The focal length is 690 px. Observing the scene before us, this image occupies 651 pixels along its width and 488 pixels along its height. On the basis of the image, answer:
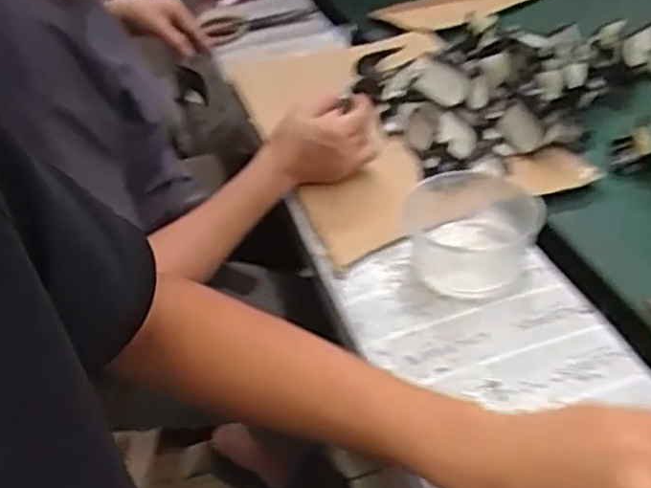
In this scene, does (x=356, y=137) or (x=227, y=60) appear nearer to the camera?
(x=356, y=137)

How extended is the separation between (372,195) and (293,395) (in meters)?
0.365

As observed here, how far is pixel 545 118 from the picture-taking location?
2.646 feet

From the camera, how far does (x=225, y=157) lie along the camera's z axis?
110.5 cm

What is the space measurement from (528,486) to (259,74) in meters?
0.838

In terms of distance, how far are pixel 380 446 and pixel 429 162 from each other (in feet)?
1.412

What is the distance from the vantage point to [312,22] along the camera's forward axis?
1182mm

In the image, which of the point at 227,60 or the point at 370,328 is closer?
the point at 370,328

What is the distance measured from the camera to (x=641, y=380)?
530 mm

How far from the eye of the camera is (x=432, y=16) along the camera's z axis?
3.782ft

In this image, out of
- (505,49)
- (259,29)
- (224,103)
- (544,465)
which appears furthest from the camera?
(259,29)

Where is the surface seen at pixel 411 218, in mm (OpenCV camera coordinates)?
(86, -26, 696)

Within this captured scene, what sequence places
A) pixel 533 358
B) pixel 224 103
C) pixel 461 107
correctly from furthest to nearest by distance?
pixel 224 103 > pixel 461 107 > pixel 533 358

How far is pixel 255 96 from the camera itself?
109.8cm

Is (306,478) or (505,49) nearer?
(505,49)

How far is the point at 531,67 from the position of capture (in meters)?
0.866

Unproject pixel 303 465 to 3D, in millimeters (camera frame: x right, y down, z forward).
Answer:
(-35, 346, 1085)

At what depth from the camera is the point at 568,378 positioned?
0.536 metres

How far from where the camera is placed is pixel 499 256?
0.575m

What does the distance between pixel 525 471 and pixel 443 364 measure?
0.178 metres

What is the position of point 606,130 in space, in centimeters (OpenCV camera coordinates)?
(32.9, -13.3, 81.1)

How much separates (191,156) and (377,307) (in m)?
0.600

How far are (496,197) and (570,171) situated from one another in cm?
13.9
